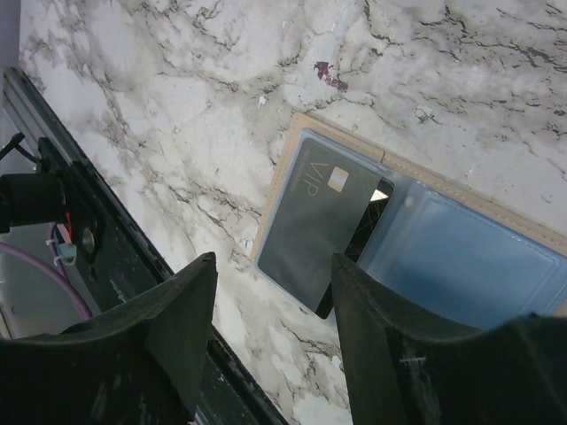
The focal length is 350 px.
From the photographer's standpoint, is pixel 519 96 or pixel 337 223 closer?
pixel 519 96

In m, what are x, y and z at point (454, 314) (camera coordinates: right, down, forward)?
(0.073, 0.043, 0.150)

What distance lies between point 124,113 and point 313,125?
22.7 centimetres

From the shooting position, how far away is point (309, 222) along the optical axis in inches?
7.39

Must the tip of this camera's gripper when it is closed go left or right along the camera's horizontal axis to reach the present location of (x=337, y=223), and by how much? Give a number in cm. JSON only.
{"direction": "right", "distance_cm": 3.2}

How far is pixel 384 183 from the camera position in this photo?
0.525 feet

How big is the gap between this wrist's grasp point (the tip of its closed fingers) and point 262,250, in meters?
0.06

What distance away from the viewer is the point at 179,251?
0.985 feet

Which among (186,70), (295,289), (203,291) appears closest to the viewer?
(203,291)

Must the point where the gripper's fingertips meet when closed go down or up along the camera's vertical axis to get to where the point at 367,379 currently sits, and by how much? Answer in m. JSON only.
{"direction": "down", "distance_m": 0.019}

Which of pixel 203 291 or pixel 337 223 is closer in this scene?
pixel 203 291

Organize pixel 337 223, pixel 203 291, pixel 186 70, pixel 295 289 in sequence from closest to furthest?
pixel 203 291 → pixel 337 223 → pixel 295 289 → pixel 186 70

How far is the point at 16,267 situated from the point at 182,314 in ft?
2.55

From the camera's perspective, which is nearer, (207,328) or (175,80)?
(207,328)

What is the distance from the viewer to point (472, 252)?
0.14 meters

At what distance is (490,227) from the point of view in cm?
13.9

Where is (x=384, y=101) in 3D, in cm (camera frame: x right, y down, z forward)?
(4.7, -5.5, 16.7)

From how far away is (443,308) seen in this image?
153mm

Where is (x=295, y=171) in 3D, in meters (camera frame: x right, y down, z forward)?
(0.005, -0.024, 0.188)

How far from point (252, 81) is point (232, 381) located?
230mm

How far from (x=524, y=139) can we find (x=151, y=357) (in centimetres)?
14.8

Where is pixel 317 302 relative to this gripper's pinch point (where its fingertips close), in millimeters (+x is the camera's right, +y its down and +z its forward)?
(23, 29, 44)

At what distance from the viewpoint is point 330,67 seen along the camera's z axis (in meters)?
0.18

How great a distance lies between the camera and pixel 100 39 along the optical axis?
342mm

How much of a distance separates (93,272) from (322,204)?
14.02 inches

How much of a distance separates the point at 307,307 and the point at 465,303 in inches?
3.29

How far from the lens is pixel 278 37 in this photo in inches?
7.96
